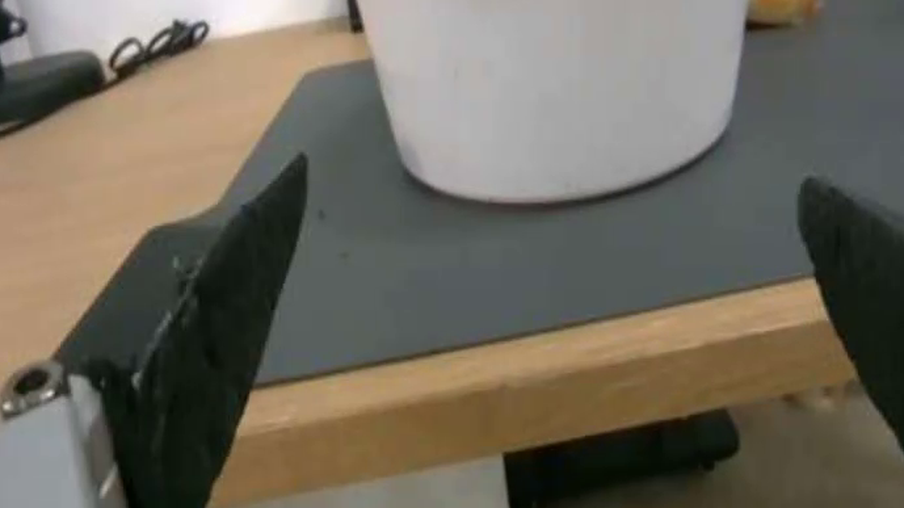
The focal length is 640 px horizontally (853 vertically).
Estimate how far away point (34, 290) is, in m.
0.326
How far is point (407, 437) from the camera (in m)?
0.234
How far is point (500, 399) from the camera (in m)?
0.230
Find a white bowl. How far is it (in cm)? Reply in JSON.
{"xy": [555, 34], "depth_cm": 26.9}
